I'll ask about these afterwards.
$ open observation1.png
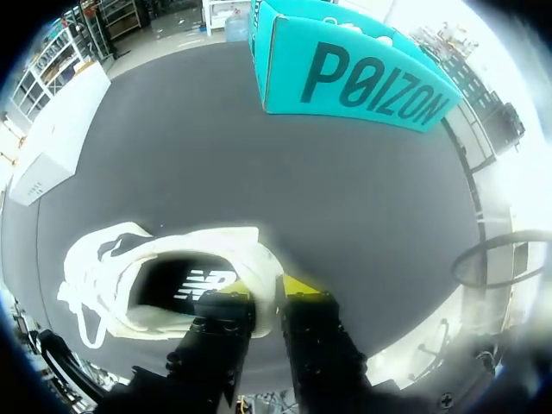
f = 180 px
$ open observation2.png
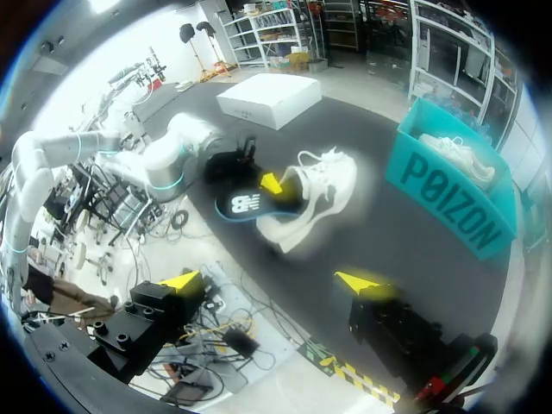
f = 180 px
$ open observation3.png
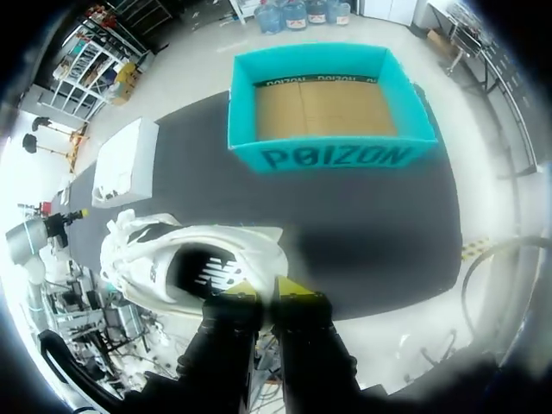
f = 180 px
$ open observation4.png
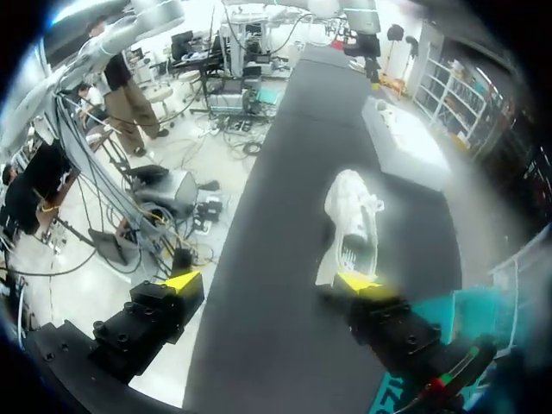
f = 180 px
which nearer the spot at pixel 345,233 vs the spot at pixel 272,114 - the spot at pixel 345,233
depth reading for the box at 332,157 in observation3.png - 0.349 m
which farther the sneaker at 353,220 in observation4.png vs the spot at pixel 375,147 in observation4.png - the spot at pixel 375,147 in observation4.png
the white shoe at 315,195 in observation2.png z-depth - 0.336 m
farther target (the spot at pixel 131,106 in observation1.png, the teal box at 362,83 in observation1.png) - the spot at pixel 131,106 in observation1.png
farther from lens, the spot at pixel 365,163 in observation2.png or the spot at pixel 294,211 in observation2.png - the spot at pixel 365,163 in observation2.png
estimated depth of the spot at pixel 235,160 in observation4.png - 1.540 m
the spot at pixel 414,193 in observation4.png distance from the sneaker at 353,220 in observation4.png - 0.358 m
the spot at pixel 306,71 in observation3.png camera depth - 0.393 m
